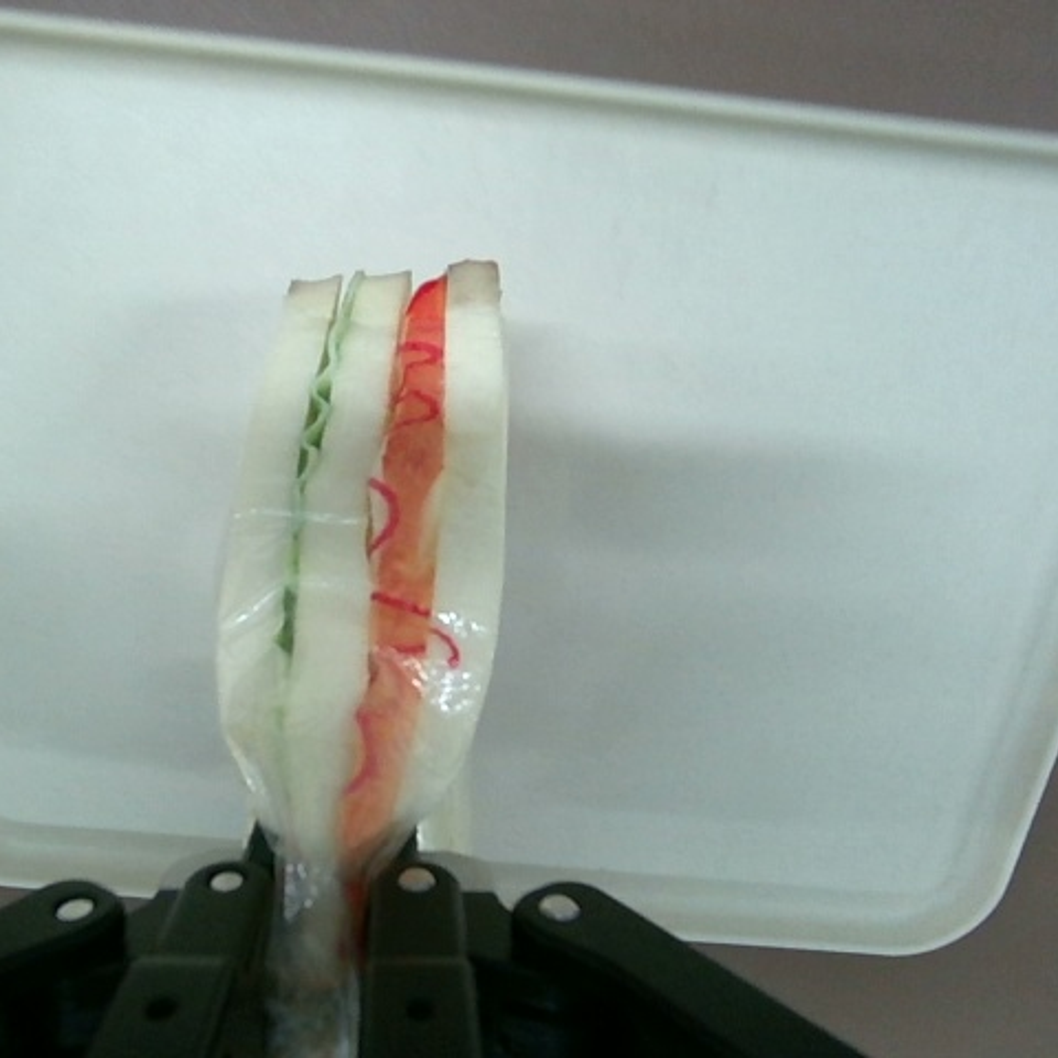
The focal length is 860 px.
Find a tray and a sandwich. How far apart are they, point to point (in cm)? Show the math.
Tray: at (803, 444), depth ≈ 25.8 cm
Sandwich: at (358, 571), depth ≈ 13.3 cm
Gap across the image ≈ 13.2 cm
Depth gap = 25.8 - 13.3 = 12.5 cm
Straight-line distance = sqrt(gap across the image^2 + depth gap^2) = sqrt(13.2^2 + 12.5^2) = 18.2 cm
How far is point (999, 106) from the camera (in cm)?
23.1
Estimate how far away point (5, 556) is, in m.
0.269
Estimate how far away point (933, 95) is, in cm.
23.0
